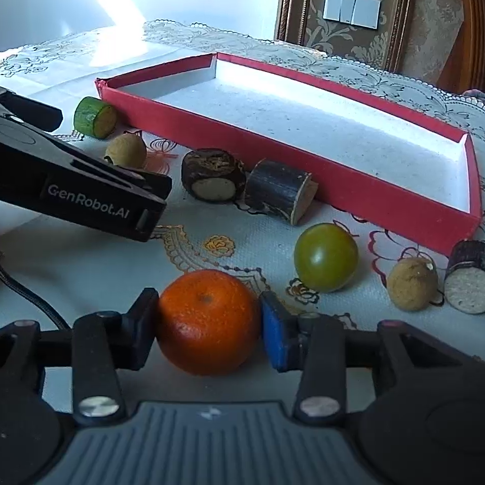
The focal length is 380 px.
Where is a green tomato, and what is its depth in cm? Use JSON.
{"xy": [326, 252], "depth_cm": 17.8}
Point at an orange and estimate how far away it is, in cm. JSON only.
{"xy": [208, 332], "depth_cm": 11.8}
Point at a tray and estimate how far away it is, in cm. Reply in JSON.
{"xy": [385, 163], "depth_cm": 30.9}
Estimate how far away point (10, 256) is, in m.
0.18
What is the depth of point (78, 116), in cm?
29.9
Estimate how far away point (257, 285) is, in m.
0.19
